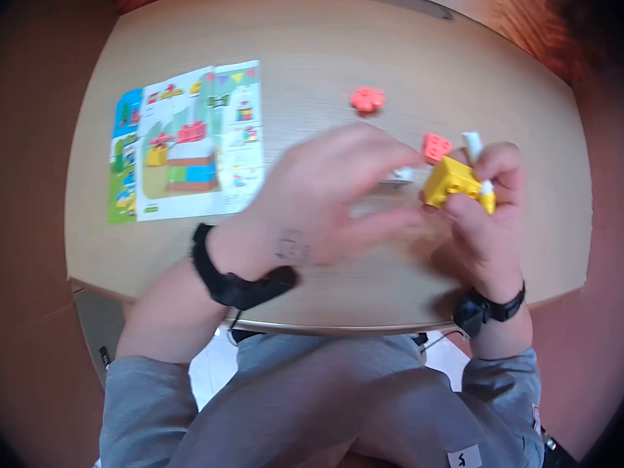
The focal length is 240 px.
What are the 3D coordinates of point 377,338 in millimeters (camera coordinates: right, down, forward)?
(95, 149, 311)

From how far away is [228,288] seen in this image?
0.183 m

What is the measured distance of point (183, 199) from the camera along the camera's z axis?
0.256m

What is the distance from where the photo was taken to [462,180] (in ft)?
0.424

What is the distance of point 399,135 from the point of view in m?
0.251

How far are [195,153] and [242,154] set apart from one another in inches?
2.37

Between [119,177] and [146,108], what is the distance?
0.105 meters

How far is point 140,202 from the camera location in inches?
9.99

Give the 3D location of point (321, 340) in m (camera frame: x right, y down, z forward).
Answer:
(0.015, 0.157, 0.329)

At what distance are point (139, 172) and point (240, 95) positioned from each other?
0.168 metres

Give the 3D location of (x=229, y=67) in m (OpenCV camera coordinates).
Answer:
(-0.105, -0.214, 0.241)

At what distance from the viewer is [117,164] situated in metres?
0.246

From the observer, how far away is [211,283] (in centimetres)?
18.1

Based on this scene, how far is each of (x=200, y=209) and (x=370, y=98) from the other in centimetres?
23.5

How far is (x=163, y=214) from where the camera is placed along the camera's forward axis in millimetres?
256

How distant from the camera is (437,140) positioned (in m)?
0.241

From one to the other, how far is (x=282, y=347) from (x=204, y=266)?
0.203 metres

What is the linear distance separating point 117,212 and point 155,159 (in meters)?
0.098
